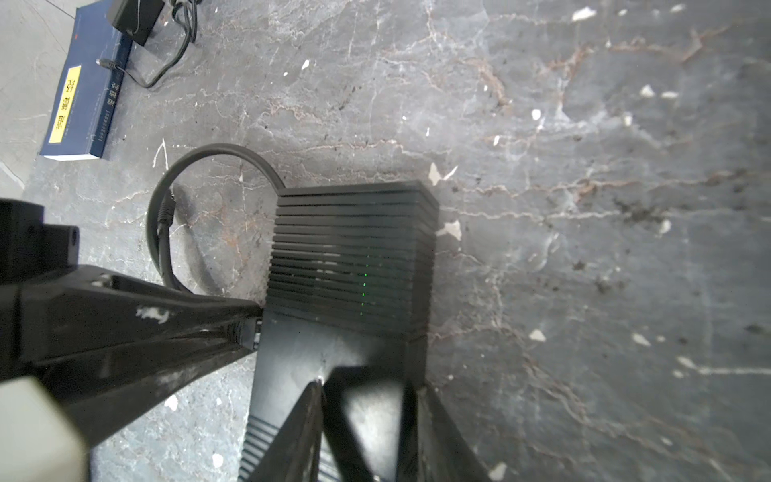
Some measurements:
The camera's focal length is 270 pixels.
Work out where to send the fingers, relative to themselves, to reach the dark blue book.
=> 31.4 centimeters to the left, 10.0 centimeters up, 29.1 centimeters forward
